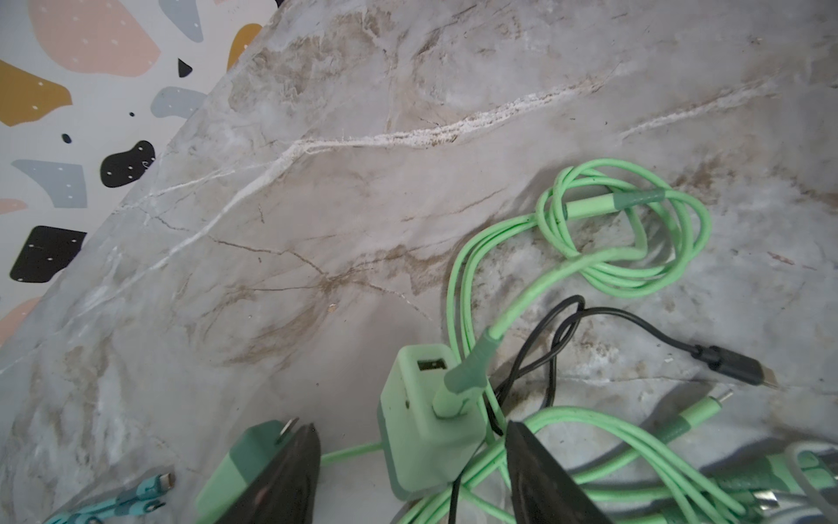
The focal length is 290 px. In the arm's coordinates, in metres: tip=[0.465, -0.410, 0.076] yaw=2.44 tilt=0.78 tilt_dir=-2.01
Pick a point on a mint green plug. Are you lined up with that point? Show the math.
Mint green plug: at (421, 422)
Going straight down, the gripper lands at: (415, 437)
Gap right in the picture ≈ 0.002 m
Gap up in the picture ≈ 0.004 m
Picture right, in the arm's axes = (cos(yaw), sin(yaw)) = (cos(2.44), sin(2.44)) = (-0.764, 0.645)
Picture up, in the arm's axes = (-sin(yaw), cos(yaw)) = (-0.645, -0.764)
Move = gap right × picture right + gap up × picture up = 0.002 × (-0.764, 0.645) + 0.004 × (-0.645, -0.764) = (-0.004, -0.002) m
New position = tip + move = (0.465, -0.410) + (-0.004, -0.002) = (0.461, -0.412) m
Distance to move = √((-0.004)² + (-0.002)²) = 0.004 m
Lined up (within 0.02 m)? 0.004 < 0.02, so yes
